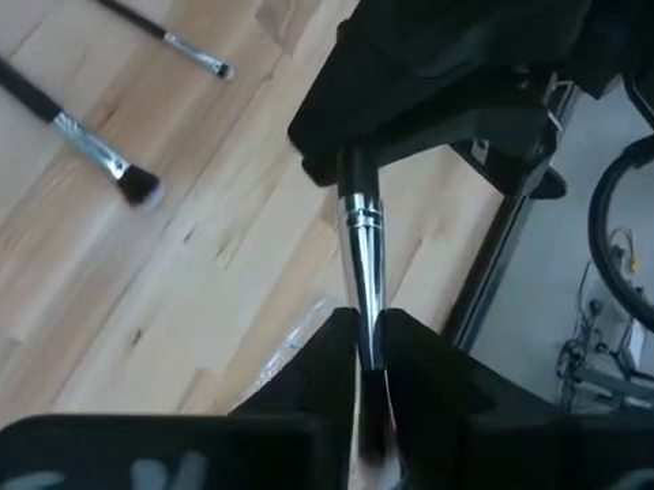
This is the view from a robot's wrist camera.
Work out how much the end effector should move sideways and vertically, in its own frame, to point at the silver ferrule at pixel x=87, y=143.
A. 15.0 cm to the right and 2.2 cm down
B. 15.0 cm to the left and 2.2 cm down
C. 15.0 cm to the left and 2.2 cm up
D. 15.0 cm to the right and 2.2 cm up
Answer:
C
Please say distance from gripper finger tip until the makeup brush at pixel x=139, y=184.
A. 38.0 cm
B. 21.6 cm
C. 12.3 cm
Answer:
B
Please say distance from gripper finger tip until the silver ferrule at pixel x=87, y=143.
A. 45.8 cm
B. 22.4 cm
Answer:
B
